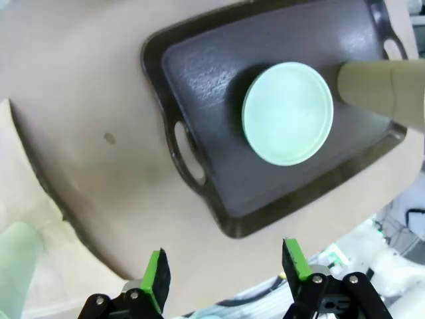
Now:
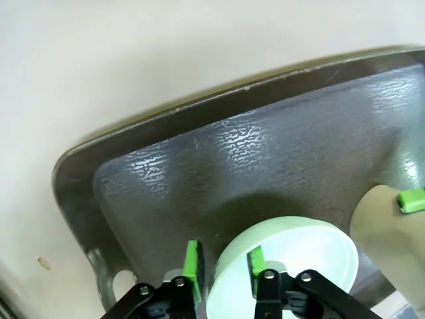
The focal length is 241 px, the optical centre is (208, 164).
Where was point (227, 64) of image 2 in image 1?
out of view
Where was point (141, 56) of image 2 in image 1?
out of view
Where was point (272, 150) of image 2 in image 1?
[269, 39]
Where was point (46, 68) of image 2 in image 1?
out of view
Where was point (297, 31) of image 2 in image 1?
out of view
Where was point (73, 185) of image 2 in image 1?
[151, 59]
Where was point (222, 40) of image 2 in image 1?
out of view
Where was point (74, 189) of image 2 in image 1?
[151, 61]
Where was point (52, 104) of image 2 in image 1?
[138, 12]
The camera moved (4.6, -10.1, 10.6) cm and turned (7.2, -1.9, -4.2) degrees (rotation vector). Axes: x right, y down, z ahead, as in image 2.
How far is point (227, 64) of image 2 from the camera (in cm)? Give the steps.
Match in image 1: out of view, so can't triangulate
Estimated depth ≈ 15.3 cm
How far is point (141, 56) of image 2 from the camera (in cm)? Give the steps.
Match in image 1: out of view, so can't triangulate
Estimated depth ≈ 14.0 cm
